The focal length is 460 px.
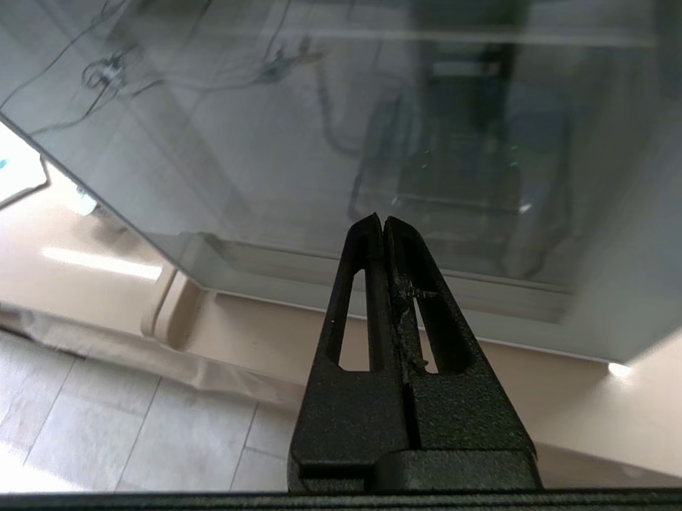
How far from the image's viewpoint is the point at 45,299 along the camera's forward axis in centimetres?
51.6

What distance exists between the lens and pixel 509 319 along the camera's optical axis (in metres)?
0.338

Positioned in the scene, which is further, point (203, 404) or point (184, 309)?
point (203, 404)

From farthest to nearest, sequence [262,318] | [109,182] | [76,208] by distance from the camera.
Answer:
[76,208], [262,318], [109,182]

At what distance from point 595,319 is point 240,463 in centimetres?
118.9

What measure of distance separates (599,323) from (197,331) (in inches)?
13.85

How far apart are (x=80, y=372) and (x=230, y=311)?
1.298 metres

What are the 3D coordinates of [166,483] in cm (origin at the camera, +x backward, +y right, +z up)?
(-128.4, -48.6, -63.6)

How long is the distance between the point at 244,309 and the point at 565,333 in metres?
0.286

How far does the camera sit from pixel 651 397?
0.358 metres

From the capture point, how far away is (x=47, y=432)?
1.441m

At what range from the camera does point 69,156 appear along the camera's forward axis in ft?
0.849

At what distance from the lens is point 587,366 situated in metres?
0.376

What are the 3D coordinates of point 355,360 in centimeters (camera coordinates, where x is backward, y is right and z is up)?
(-40.5, 1.2, -9.2)

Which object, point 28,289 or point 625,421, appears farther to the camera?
point 28,289

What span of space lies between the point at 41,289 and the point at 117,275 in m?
0.095

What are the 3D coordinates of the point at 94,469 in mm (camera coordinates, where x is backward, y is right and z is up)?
(-1360, -728, -631)

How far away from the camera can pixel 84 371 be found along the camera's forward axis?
1486 millimetres

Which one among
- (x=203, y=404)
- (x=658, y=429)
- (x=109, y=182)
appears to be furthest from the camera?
(x=203, y=404)

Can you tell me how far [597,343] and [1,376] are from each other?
6.021 feet

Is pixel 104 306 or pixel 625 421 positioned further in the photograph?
pixel 104 306

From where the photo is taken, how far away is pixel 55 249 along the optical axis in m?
0.549

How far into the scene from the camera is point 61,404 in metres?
1.464
